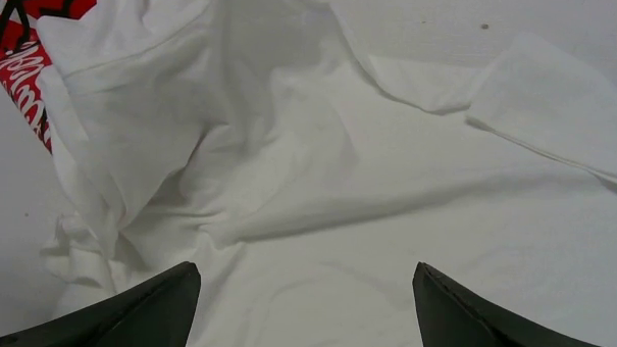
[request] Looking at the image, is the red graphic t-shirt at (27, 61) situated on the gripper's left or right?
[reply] Left, that's it.
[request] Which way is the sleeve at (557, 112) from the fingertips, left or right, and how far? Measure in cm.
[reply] For the sleeve at (557, 112): 18.6 cm right.
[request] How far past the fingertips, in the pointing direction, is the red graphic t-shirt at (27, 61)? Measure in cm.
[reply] About 27.5 cm, forward only.
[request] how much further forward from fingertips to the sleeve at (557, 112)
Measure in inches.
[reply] 7.2 in forward.
